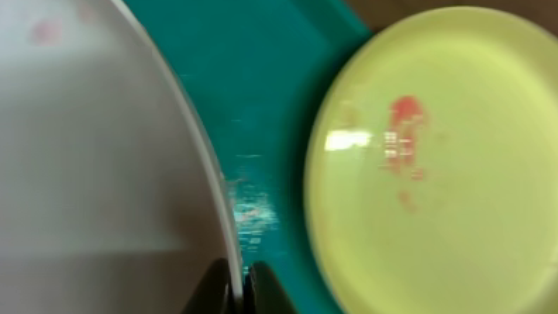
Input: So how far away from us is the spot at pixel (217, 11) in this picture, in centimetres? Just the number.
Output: 22.7
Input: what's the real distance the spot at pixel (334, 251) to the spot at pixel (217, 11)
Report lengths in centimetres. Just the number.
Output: 13.4
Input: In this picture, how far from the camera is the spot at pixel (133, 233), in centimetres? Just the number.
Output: 11.5
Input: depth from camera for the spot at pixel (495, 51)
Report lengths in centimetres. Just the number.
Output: 26.5
